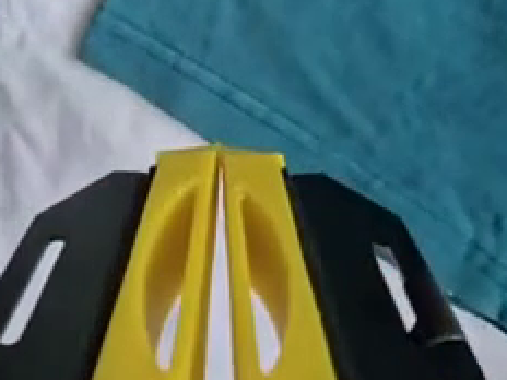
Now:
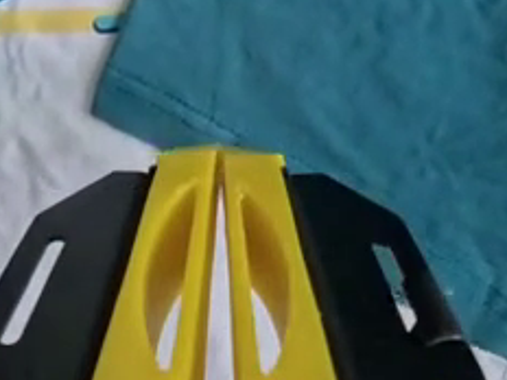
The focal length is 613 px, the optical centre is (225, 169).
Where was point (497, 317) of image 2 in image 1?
[477, 271]
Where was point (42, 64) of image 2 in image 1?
[29, 8]
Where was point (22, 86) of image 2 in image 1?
[6, 31]
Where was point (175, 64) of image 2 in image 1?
[169, 8]
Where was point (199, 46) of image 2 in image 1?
out of view
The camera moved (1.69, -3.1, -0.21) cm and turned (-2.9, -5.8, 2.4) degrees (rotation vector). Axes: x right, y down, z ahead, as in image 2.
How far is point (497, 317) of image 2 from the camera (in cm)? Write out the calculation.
In image 1: (477, 271)
Lens distortion: too large to triangulate
Depth ≈ 20.9 cm
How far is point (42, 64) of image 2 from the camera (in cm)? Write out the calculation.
In image 1: (29, 8)
Lens distortion: too large to triangulate
Depth ≈ 24.2 cm
